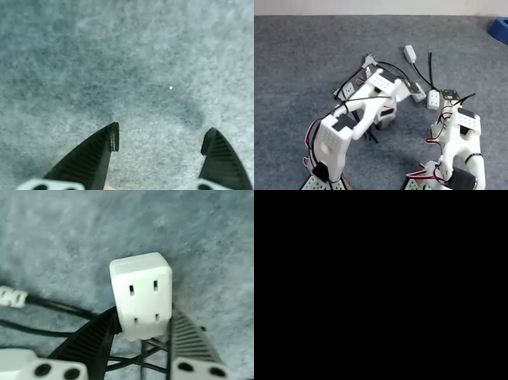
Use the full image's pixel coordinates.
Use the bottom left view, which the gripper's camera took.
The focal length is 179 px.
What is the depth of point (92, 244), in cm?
9.3
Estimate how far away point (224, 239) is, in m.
0.100
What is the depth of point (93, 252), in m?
0.096
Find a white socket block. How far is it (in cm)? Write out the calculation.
Location: (140, 293)
Edges: (115, 302), (172, 291)
Span in pixels = sqrt((172 - 115)^2 + (302 - 291)^2) = 58 px
Actual span ≈ 3.0 cm
Depth = focal length * actual span / span in pixels = 179 * 3.0 / 58 = 9.3 cm
